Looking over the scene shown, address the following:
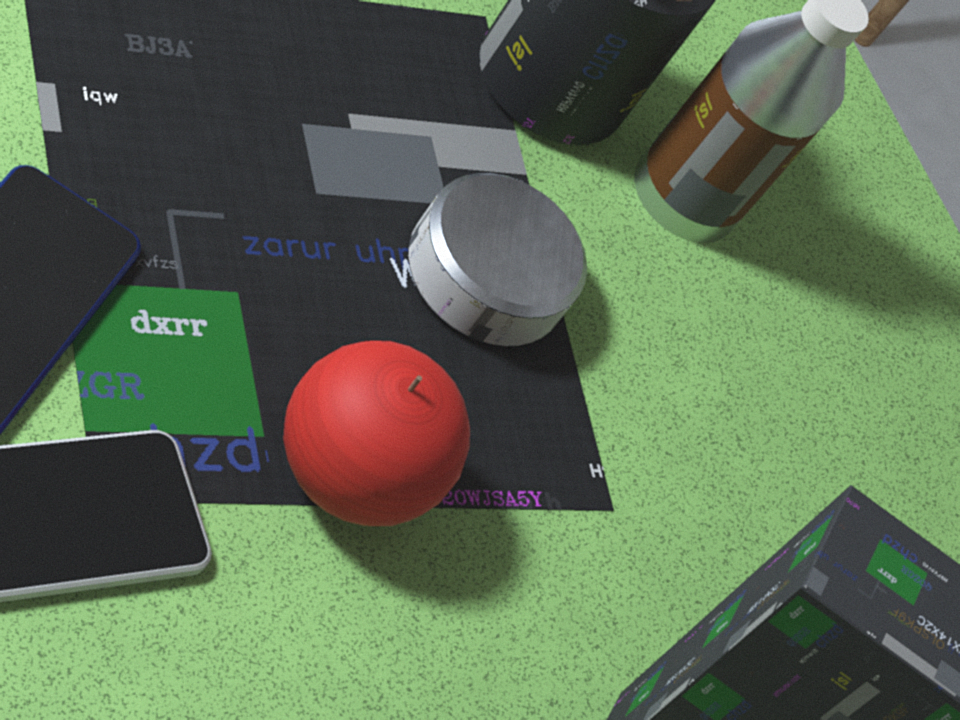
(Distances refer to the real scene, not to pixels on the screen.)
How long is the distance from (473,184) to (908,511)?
28.4cm

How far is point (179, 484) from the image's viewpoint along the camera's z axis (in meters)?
1.027

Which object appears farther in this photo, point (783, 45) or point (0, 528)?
point (783, 45)

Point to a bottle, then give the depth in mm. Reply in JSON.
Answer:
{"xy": [748, 119], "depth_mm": 1179}

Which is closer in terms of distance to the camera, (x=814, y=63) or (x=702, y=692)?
(x=702, y=692)

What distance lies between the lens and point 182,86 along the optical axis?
1.160 metres

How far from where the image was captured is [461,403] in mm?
1041

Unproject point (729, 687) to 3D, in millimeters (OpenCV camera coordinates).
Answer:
(100, 131, 944)

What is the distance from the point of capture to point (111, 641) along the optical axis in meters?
0.982

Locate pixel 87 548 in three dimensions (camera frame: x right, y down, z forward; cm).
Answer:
(-16.5, 7.9, 99.1)

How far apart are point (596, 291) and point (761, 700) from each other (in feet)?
1.047

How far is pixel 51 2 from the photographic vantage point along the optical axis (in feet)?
3.783

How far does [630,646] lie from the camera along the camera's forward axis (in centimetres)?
109.4

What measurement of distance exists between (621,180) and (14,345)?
1.215 ft

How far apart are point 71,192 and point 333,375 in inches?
6.44

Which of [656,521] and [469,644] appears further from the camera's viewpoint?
[656,521]

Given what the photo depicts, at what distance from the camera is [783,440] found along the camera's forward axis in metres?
1.204

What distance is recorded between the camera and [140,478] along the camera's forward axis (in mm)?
1020
